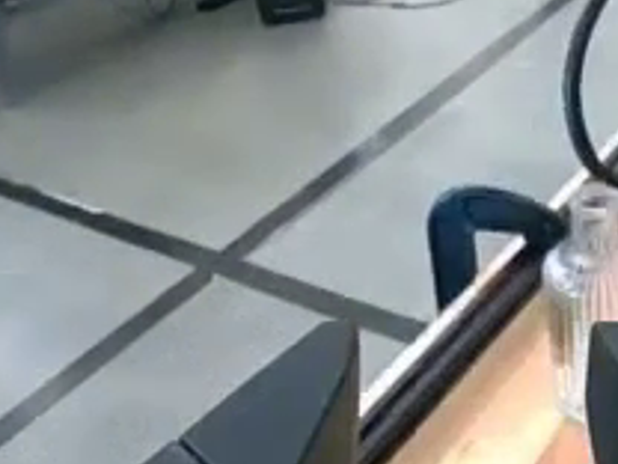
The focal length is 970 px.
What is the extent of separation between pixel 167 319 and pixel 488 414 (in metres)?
1.73

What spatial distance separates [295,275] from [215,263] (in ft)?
0.73

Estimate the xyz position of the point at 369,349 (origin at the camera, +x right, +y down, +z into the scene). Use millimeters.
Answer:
(128, 237, 1965)

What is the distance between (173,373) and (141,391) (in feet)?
0.24

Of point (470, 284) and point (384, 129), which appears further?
point (384, 129)

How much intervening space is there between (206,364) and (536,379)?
5.056ft

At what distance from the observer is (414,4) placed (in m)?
3.62

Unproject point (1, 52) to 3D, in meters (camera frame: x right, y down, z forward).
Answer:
(-1.081, -0.640, 3.504)

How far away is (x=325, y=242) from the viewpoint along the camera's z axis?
2.35 meters

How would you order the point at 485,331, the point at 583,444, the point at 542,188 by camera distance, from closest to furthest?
the point at 583,444 < the point at 485,331 < the point at 542,188

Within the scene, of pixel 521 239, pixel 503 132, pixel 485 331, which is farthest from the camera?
pixel 503 132

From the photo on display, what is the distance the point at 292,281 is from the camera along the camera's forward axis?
2235mm

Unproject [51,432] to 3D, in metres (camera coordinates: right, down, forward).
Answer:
(-0.498, 0.392, 1.957)

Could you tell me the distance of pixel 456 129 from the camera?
272.4cm

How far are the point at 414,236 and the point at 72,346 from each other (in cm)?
81.4

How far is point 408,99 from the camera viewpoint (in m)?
2.94

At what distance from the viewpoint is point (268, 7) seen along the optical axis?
370.2cm

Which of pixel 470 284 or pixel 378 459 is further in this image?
pixel 470 284

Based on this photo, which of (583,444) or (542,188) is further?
(542,188)

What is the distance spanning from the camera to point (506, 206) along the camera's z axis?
632 millimetres

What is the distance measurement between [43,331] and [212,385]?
1.659 feet

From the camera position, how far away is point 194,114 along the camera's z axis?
314.7cm

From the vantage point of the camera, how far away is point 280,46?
351.4 centimetres
